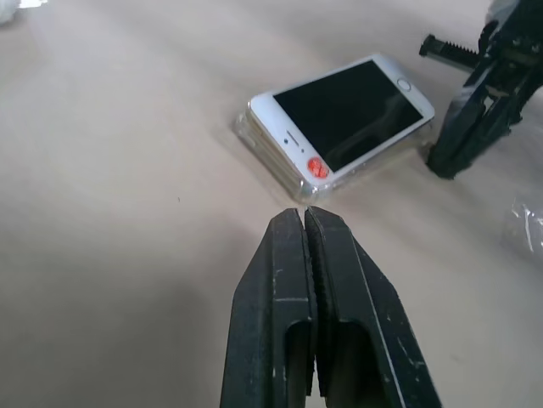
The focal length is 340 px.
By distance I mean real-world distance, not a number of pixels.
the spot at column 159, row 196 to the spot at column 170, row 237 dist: 20 millimetres
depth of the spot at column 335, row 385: 64 millimetres
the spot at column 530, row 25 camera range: 170 millimetres
